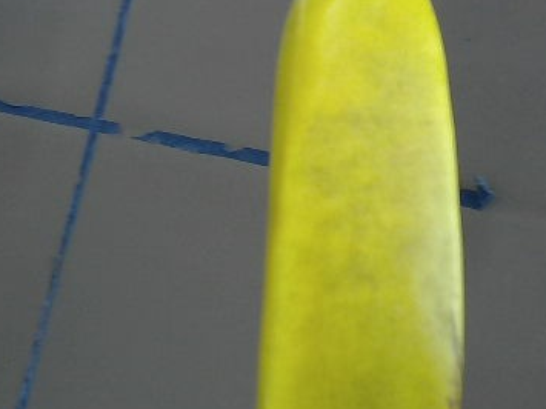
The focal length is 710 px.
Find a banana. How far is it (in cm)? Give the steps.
Pixel: (360, 342)
Edges: (268, 239), (460, 248)
Size in pixels = sqrt((460 - 268)^2 + (248 - 239)^2) = 192 px
Real size: about 3.3 cm
Distance from the camera = focal length * real size / size in pixels = 710 * 3.3 / 192 = 12.2 cm
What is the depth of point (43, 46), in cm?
60.0
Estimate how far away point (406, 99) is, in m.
0.12
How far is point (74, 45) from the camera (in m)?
0.58
